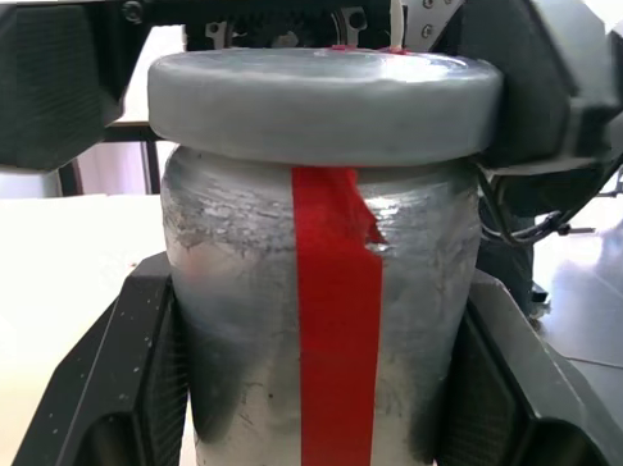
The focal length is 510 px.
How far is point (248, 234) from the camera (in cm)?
6.1
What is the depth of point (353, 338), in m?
0.063
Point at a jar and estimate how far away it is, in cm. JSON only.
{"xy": [314, 409], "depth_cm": 6.7}
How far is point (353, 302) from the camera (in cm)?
6.1
